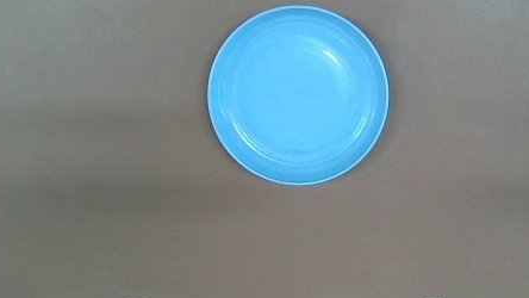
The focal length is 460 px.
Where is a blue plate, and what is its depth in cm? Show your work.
Location: (298, 79)
Endpoints: (207, 95), (387, 95)
Span in pixels = 387 − 207 = 180 px
Physical span ≈ 19.8 cm
Distance from the camera = focal length × physical span / span in pixels = 460 × 19.8 / 180 = 50.6 cm
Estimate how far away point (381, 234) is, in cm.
56.8
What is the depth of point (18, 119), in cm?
52.3
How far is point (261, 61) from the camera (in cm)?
51.6
